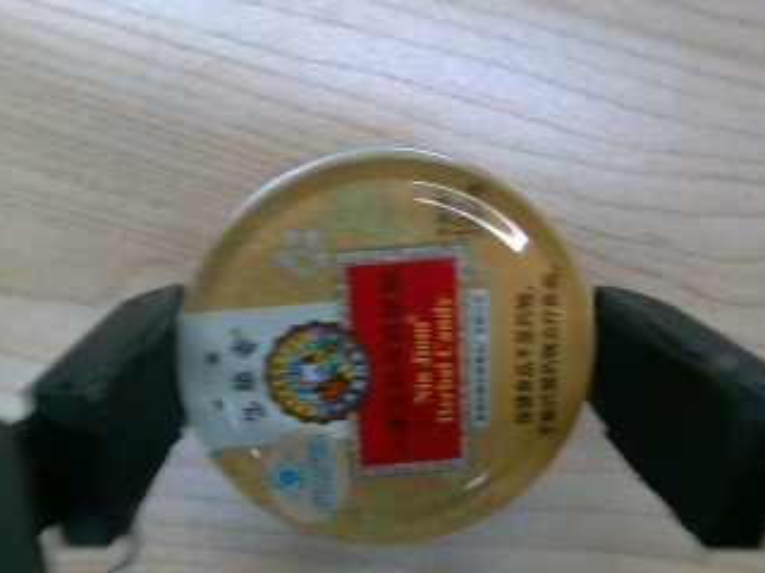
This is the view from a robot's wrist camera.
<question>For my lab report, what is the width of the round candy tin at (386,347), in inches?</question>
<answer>2.4 inches.</answer>
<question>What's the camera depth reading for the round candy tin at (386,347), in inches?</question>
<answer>3.0 inches.</answer>
